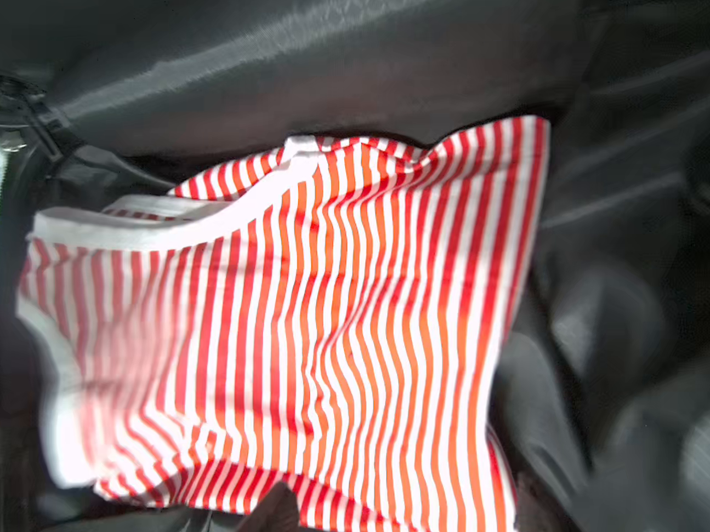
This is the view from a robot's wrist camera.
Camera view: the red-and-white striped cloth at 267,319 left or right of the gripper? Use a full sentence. In the photo, the red-and-white striped cloth at 267,319 is found to the left of the gripper.
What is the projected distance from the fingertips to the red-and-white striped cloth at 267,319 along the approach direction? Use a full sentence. Along the tool axis, the red-and-white striped cloth at 267,319 sits beyond the tool tip by 3.7 in.
